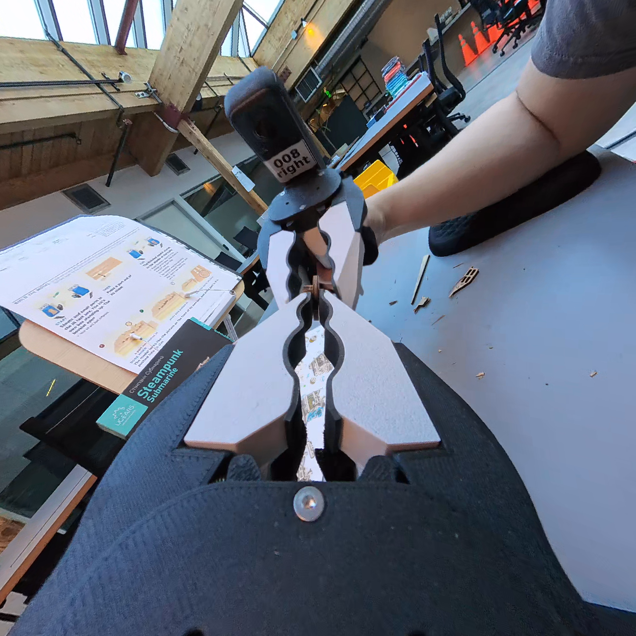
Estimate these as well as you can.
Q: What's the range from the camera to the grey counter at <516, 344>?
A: 0.22m
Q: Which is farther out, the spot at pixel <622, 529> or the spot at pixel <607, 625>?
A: The spot at pixel <622, 529>
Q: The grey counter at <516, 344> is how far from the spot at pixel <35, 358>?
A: 4.59m
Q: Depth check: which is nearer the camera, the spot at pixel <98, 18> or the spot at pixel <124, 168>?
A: The spot at pixel <98, 18>
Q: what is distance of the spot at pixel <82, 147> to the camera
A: 3.83m
